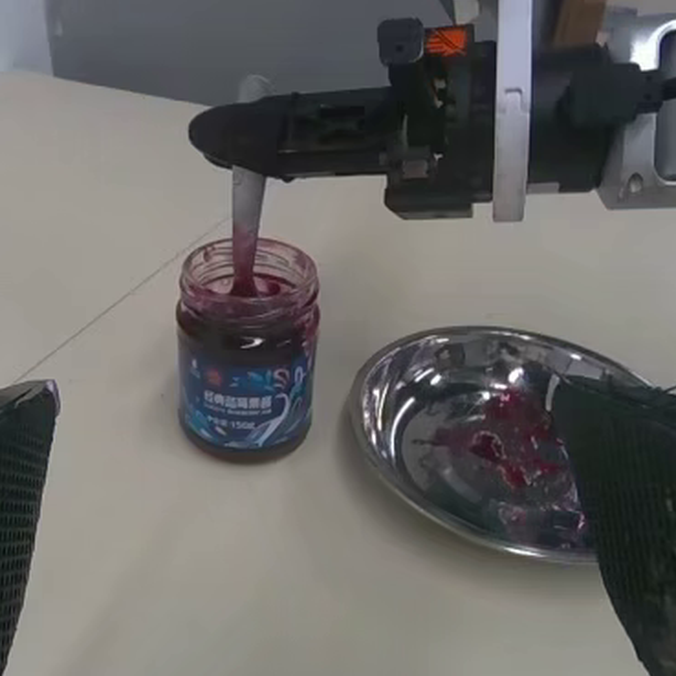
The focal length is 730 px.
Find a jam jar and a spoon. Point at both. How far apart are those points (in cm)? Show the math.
Jam jar: pixel (244, 354), depth ≈ 27.5 cm
Spoon: pixel (244, 222), depth ≈ 27.4 cm
Gap across the image ≈ 5.0 cm
Depth gap = 27.5 - 27.4 = 0.1 cm
Distance = √(gap across the image² + depth gap²) = √(5.0² + 0.1²) = 5.0 cm
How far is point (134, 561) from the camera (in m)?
0.265
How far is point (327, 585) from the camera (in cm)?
25.8
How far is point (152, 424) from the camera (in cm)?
32.8
